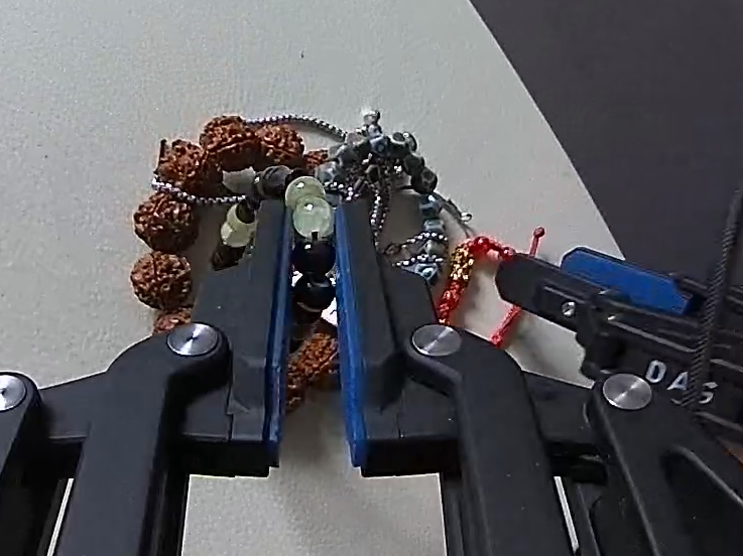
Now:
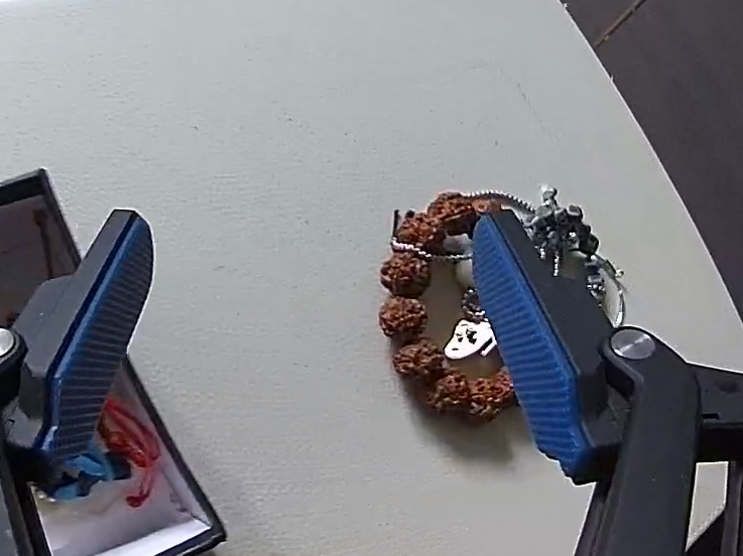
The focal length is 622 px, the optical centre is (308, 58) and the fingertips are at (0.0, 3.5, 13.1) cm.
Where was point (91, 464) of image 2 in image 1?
out of view
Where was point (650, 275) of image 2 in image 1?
[509, 218]
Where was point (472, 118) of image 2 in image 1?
[270, 24]
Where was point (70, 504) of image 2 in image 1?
out of view
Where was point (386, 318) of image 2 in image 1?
[137, 279]
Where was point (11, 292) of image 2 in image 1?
out of view
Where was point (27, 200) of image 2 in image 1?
out of view
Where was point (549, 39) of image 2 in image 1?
out of view
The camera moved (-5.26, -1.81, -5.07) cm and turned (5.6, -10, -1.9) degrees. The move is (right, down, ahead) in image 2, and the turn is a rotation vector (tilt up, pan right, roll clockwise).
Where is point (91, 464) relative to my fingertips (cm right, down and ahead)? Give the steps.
Match in image 1: out of view, so can't triangulate
Depth by eye ≈ 14.7 cm
Right of the camera ≈ -6.4 cm
Down from the camera ≈ 12.0 cm
From the fingertips = (right, down, depth) − fingertips = (-6.4, 12.0, 14.7) − (0.0, 3.5, 13.1) = (-6.4, 8.5, 1.6) cm
Would the fingertips close on that exact spot? no
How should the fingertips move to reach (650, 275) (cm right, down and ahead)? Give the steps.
Match in image 1: (509, 218)
Lens distortion: too large to triangulate
Depth by eye ≈ 27.1 cm
Right of the camera ≈ 17.6 cm
Down from the camera ≈ 11.2 cm
From the fingertips = (right, down, depth) − fingertips = (17.6, 11.2, 27.1) − (0.0, 3.5, 13.1) = (17.6, 7.7, 14.0) cm
Would the fingertips close on that exact spot? no
